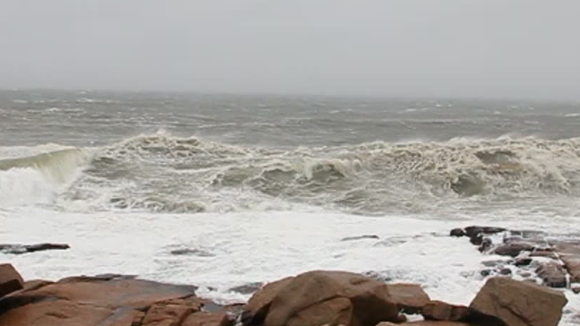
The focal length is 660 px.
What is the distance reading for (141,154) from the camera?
23063 millimetres

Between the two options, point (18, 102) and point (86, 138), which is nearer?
point (86, 138)

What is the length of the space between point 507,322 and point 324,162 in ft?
49.5

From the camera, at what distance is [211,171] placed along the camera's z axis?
63.9 ft

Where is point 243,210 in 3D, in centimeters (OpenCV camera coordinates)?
(-96, 98, 1371)

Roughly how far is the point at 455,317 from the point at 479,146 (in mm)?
20892

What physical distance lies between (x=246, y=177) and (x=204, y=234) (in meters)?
7.91

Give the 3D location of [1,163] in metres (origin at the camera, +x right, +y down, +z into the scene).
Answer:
(-7.86, 0.01, 17.68)

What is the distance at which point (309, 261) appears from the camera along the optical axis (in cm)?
905

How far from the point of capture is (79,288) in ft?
23.4

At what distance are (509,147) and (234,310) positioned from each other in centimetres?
2113

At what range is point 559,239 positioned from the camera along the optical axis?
33.4ft

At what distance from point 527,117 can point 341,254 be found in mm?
48826

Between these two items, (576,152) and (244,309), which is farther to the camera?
(576,152)

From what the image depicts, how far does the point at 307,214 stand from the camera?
43.5 ft

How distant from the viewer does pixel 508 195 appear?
17399 millimetres

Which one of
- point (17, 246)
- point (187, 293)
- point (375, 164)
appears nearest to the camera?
point (187, 293)

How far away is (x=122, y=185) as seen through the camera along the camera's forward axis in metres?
16.9

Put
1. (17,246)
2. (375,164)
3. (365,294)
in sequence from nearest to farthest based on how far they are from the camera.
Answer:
1. (365,294)
2. (17,246)
3. (375,164)

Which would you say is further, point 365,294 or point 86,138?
point 86,138

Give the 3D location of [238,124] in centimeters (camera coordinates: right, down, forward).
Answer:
(-302, -228, 3893)

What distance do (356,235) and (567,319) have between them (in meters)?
4.64

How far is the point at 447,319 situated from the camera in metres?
6.28
